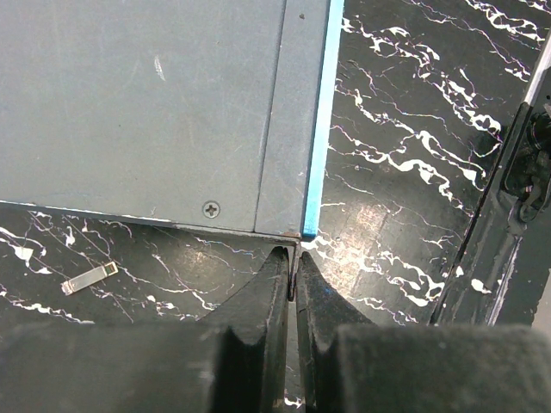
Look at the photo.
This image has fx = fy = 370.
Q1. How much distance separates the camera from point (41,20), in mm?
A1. approximately 128 mm

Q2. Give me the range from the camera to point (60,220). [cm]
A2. approximately 42.1 cm

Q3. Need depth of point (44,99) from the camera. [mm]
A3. approximately 124 mm

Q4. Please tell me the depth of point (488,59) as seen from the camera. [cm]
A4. approximately 49.7 cm

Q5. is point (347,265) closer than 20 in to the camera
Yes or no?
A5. yes

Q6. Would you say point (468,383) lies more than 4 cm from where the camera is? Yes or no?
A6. no

